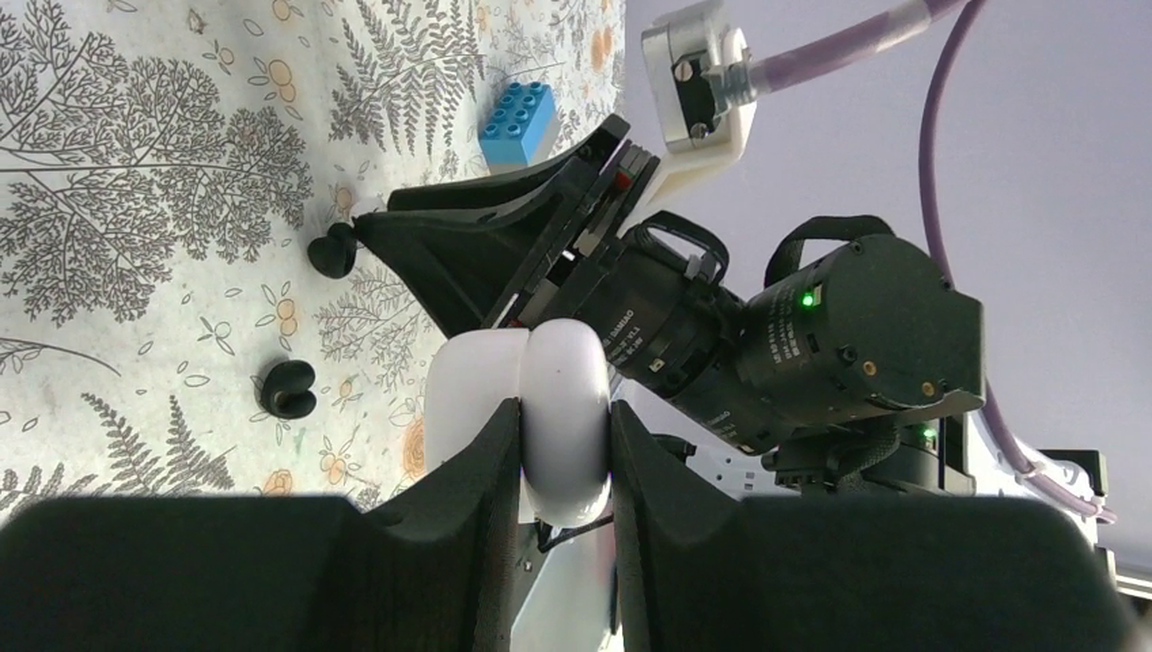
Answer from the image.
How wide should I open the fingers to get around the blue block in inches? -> 1.4 in.
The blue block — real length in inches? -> 2.6 in.
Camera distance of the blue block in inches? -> 15.3 in.
